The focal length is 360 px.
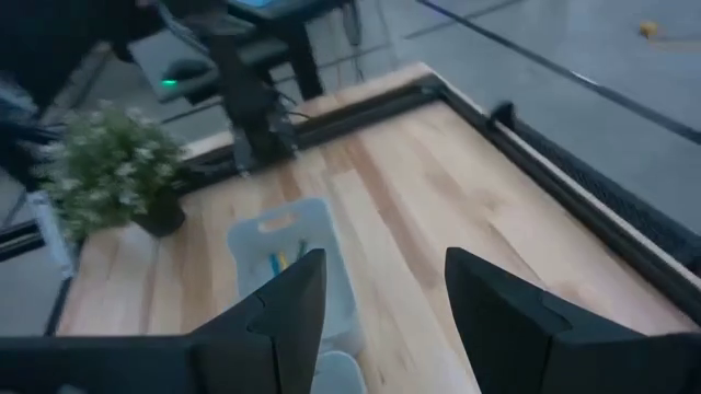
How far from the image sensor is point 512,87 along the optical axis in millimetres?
2226

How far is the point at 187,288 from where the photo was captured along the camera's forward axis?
0.507 m

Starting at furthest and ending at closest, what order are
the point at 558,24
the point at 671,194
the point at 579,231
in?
the point at 558,24 → the point at 671,194 → the point at 579,231

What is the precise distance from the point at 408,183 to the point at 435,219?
88mm

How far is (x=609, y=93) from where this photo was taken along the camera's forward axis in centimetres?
198.6

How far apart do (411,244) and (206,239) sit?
32.7cm

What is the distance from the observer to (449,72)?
8.221 feet

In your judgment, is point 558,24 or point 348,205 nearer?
point 348,205

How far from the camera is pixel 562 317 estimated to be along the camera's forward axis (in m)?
0.062

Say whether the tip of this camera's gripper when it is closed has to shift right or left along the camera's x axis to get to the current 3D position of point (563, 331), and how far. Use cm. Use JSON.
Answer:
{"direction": "right", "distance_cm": 2.5}

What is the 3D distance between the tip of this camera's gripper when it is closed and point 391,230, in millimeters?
403

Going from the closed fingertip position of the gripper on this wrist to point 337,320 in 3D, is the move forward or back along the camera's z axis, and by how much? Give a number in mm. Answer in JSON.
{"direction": "forward", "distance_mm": 310}

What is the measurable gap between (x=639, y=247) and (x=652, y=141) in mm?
1712

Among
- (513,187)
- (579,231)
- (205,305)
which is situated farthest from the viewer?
(513,187)

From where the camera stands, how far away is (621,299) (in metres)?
0.377

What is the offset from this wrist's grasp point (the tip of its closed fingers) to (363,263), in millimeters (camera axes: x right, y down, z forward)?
(5, 68, 369)

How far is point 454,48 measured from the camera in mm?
2748

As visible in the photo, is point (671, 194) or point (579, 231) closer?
point (579, 231)

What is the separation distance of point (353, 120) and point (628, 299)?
0.510 m

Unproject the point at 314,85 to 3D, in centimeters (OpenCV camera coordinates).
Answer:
(-11.0, -33.6, 105.3)

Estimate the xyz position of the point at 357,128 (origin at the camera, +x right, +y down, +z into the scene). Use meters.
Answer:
(0.012, -0.140, 0.704)

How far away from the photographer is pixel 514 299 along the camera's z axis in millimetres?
70

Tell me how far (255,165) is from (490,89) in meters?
2.019

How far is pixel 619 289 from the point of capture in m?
0.385

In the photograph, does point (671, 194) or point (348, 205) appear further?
point (671, 194)

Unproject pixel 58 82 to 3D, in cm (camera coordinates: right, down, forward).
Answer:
(-265.0, -105.1, 316.6)

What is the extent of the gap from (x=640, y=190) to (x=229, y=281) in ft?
5.626
